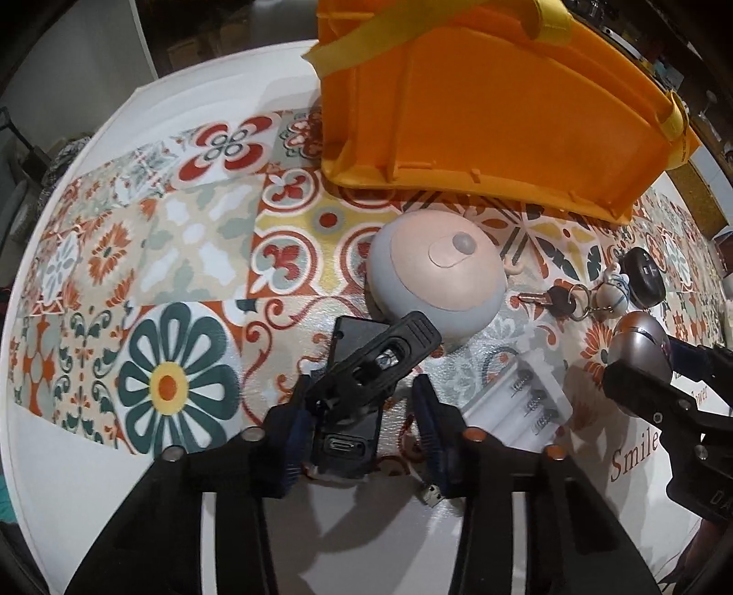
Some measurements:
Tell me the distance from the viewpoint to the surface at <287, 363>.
13.2 centimeters

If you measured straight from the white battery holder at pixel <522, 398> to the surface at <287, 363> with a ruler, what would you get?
12.0 centimeters

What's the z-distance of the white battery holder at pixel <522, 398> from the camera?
12.2 centimeters

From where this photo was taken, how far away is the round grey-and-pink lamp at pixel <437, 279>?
11.6 centimeters

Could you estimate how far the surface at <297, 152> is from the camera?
18.5 centimeters

